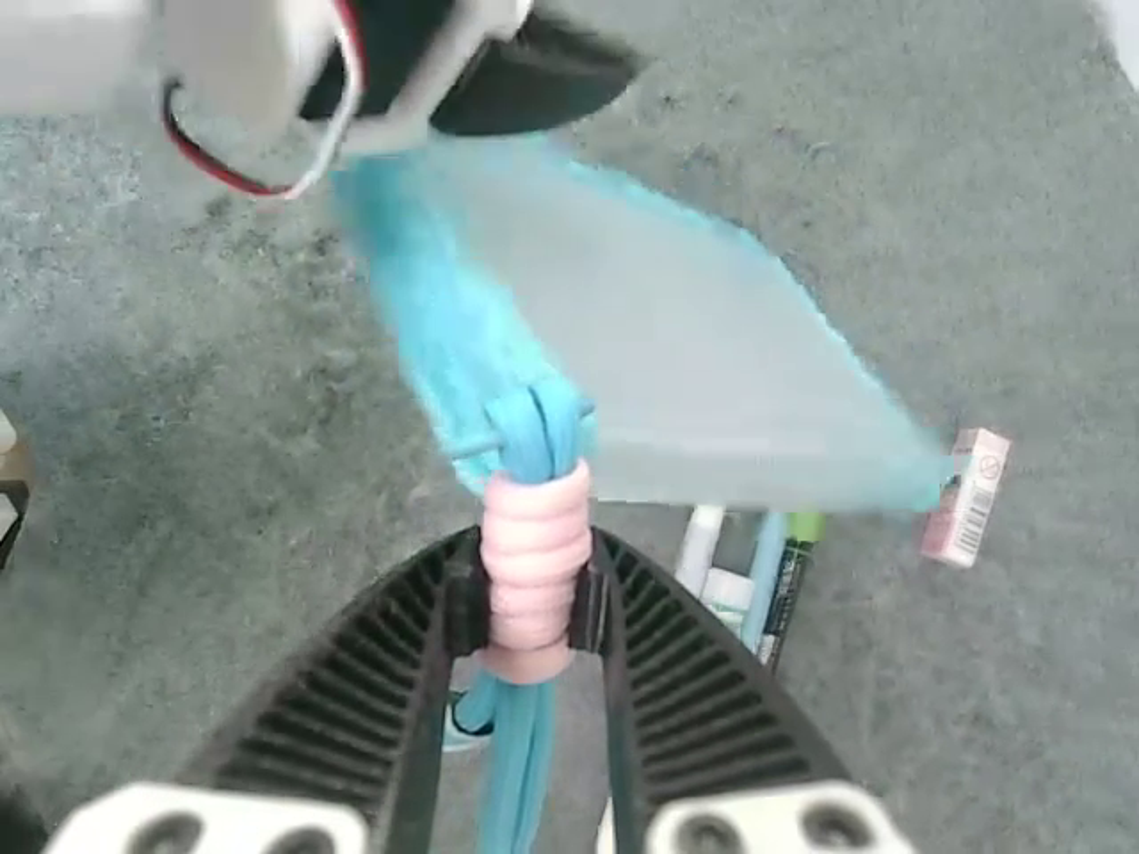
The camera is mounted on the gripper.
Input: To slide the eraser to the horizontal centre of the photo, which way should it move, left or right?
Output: left
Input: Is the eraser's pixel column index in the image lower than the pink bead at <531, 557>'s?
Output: no
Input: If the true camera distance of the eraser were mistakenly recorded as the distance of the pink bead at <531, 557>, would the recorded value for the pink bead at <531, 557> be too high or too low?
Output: too high
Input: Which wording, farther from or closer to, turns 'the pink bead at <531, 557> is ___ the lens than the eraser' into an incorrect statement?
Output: farther from
